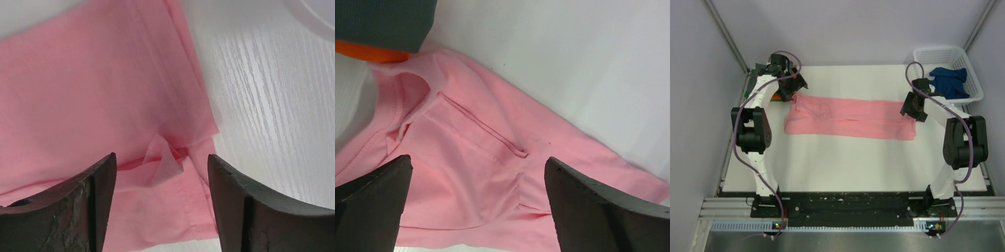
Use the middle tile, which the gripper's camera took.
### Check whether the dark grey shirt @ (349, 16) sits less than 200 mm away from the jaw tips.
Yes

